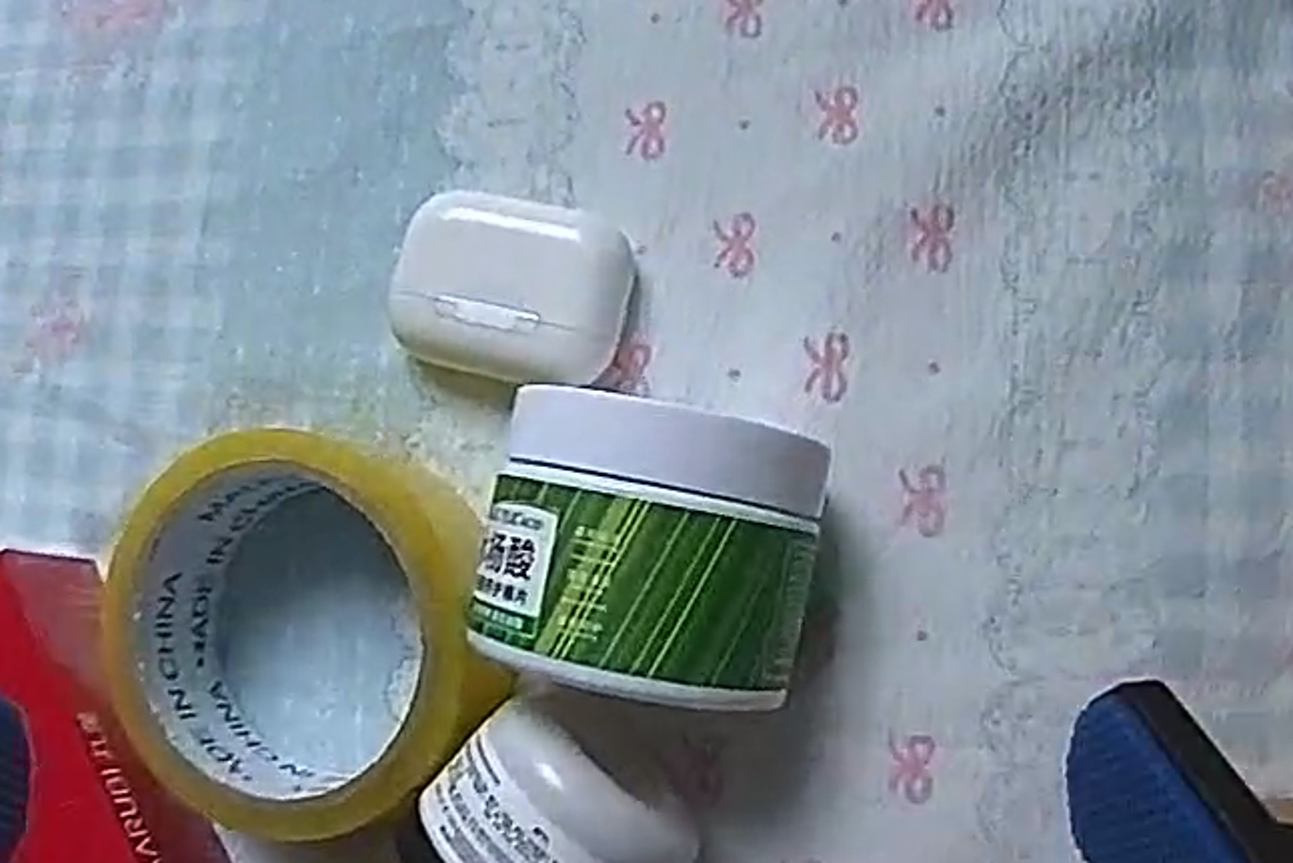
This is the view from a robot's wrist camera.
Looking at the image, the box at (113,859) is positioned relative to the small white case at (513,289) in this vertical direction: down.
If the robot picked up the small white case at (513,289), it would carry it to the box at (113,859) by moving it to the left in the frame.
